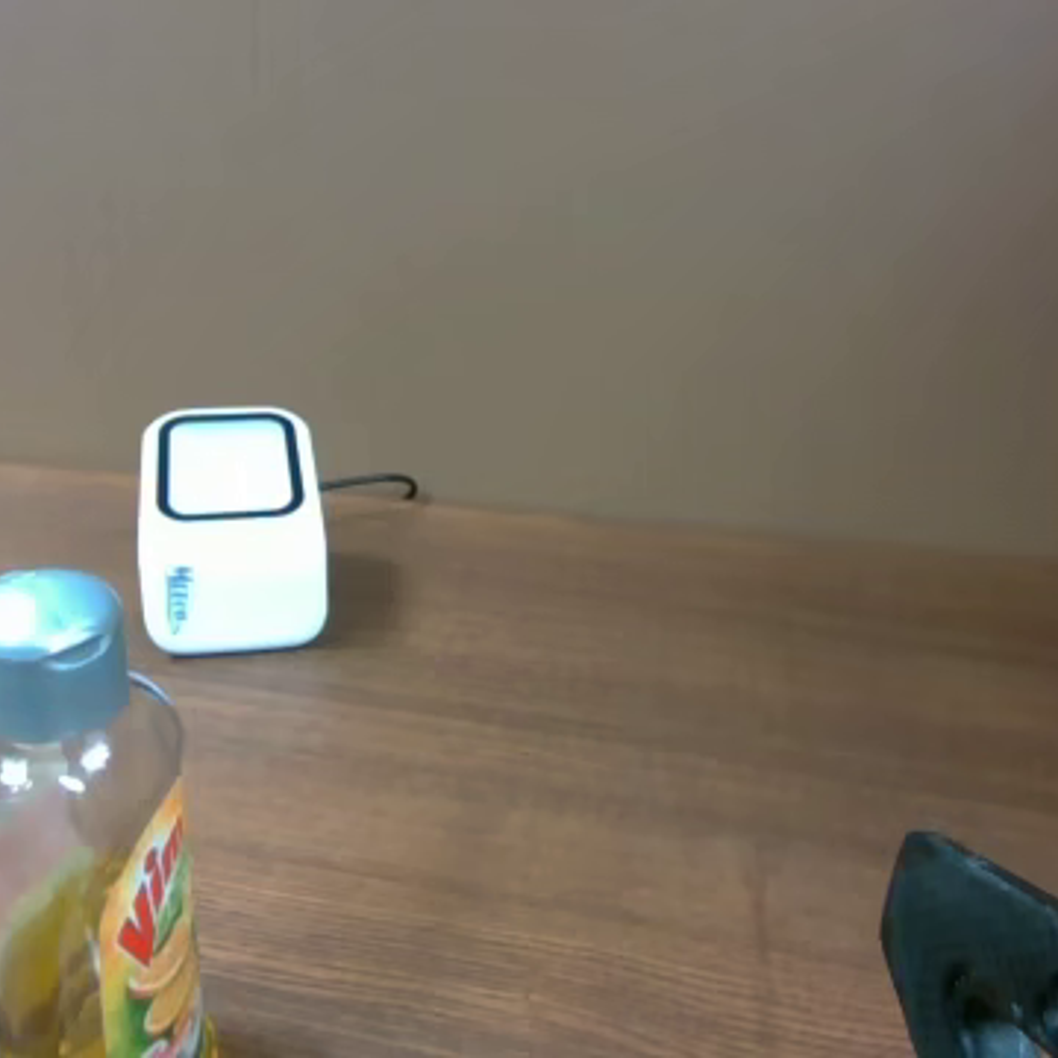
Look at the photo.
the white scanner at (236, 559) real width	0.09 m
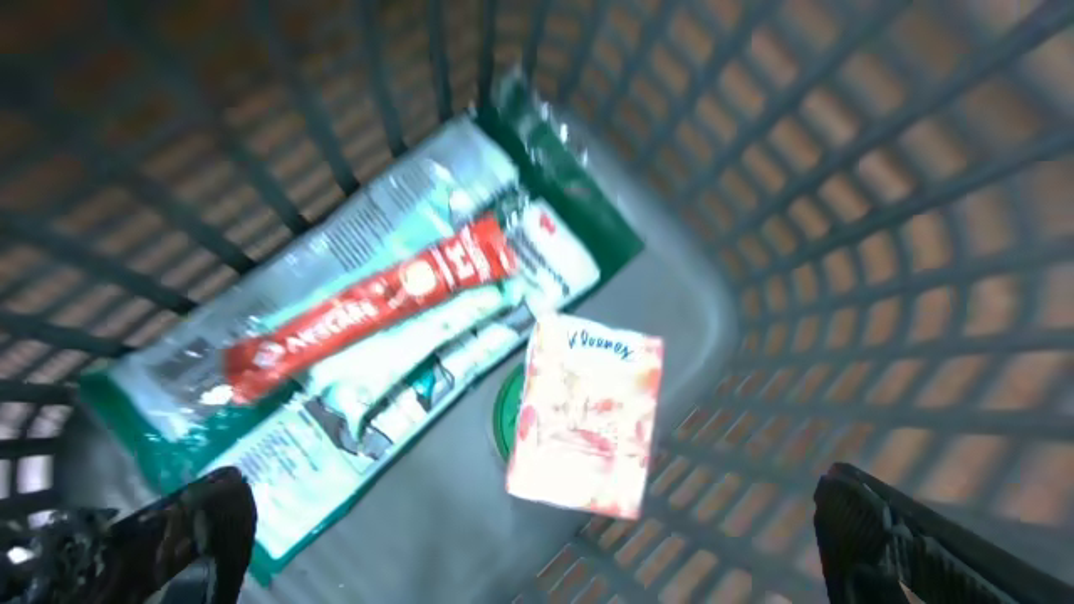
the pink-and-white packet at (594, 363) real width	0.05 m
